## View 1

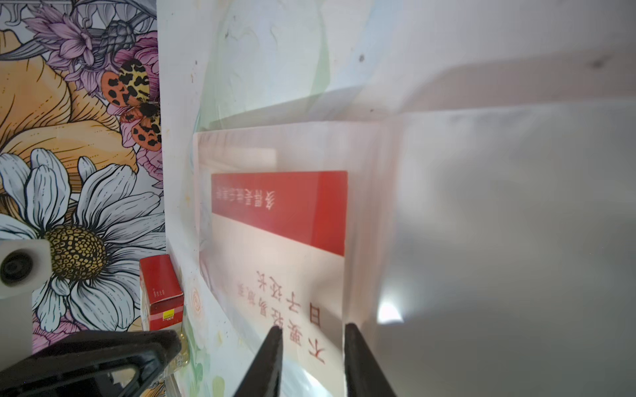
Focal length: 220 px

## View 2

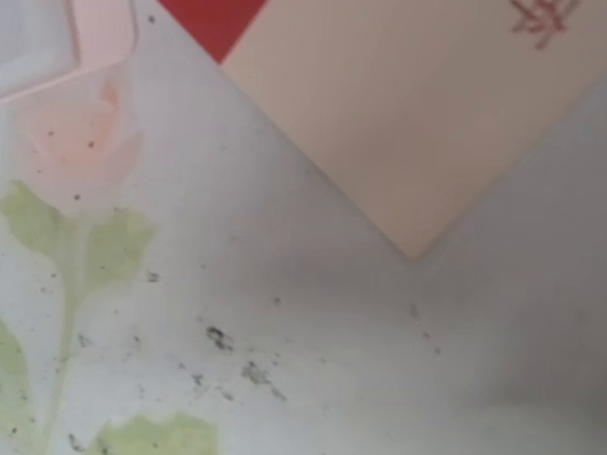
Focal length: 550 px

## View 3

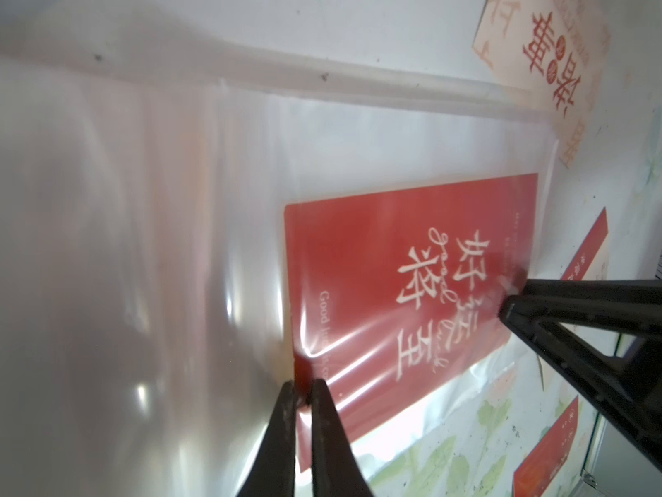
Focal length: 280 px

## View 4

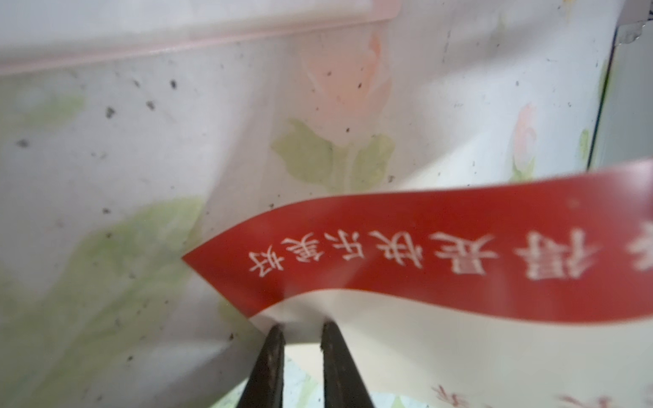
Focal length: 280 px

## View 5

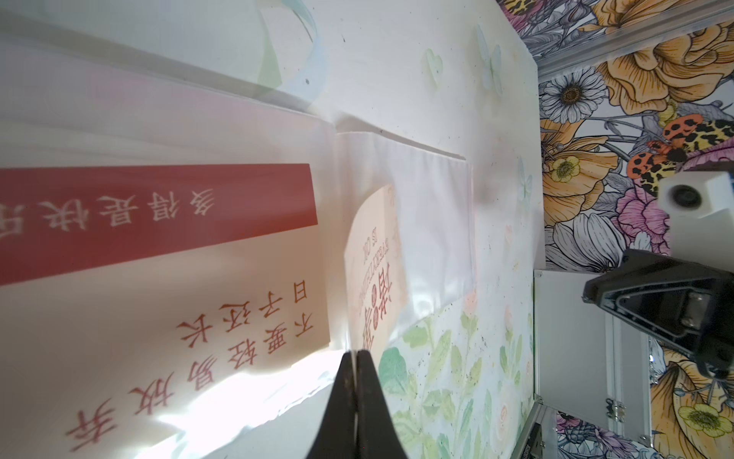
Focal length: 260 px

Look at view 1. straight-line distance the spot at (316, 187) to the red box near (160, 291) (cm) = 36
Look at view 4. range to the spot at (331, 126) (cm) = 9
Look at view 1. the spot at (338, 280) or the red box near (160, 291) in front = spot at (338, 280)
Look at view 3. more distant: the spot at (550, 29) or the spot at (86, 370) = spot at (550, 29)
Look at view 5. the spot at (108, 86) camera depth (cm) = 10
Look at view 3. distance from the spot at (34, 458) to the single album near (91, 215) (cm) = 6
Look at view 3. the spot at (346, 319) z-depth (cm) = 10
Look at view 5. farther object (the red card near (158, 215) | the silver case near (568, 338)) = silver case
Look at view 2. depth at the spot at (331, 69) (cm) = 13
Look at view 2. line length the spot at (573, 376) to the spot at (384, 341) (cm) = 4
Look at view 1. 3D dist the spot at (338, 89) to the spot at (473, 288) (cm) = 9
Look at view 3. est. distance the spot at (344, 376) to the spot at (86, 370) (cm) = 8
